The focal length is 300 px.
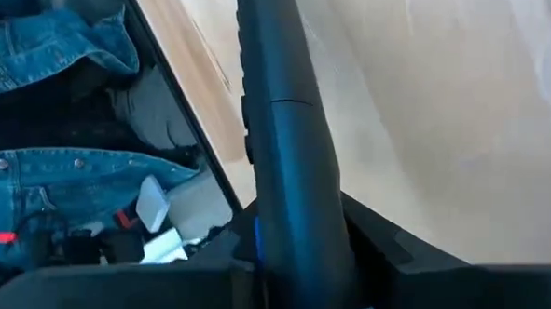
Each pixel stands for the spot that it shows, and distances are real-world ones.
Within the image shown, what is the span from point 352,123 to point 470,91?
45 mm

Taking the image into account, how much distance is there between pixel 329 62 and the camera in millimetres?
120

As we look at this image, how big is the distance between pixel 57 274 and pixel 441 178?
0.363ft

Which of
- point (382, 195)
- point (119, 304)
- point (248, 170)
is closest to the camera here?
point (119, 304)

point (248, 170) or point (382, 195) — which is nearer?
point (382, 195)

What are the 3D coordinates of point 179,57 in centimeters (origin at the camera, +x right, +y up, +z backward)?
(-6.5, 6.7, -20.7)

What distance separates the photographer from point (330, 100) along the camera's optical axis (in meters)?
0.127

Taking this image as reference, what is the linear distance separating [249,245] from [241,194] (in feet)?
0.530

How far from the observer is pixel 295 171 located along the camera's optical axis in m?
0.063

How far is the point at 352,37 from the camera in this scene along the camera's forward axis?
10.8cm

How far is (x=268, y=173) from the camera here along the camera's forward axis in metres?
0.065

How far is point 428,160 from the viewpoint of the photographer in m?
0.107

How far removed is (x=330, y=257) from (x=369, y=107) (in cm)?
7.4

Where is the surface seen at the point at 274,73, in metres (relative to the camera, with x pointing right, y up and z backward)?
(0.000, 0.019, -0.070)

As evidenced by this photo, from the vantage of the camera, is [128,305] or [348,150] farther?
[348,150]

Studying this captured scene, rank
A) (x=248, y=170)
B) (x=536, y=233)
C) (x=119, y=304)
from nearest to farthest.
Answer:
1. (x=119, y=304)
2. (x=536, y=233)
3. (x=248, y=170)

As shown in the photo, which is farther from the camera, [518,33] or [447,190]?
[447,190]

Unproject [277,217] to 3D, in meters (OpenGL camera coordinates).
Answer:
(0.000, -0.013, -0.061)

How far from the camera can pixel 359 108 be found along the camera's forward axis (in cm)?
11.9

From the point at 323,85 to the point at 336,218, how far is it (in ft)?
0.256

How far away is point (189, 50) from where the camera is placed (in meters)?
0.194

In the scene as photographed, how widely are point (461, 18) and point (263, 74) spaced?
59 millimetres

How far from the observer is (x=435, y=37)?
8.9 cm
